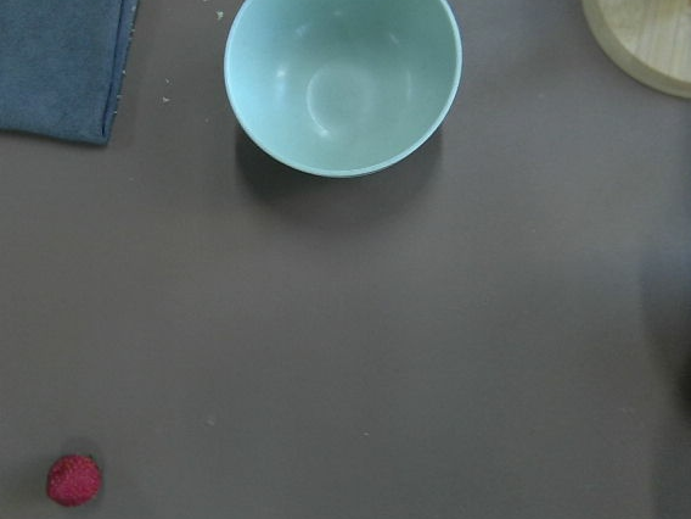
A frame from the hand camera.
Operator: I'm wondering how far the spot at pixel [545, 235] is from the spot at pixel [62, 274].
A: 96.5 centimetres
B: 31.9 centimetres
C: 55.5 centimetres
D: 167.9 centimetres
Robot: B
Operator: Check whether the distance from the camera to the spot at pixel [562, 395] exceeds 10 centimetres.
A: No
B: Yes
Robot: B
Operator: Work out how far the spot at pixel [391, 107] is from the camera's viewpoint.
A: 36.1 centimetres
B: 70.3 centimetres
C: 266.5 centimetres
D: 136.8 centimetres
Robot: A
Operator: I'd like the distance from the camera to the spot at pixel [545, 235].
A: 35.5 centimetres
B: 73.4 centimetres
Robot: A
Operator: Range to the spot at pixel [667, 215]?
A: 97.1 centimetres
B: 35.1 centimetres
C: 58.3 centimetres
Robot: B
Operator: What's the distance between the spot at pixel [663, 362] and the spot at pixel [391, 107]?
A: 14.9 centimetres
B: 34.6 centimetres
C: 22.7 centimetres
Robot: C
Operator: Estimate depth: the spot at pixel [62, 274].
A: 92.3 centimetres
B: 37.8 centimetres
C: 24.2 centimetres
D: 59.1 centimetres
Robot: B
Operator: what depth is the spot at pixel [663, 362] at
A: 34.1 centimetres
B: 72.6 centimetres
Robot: A
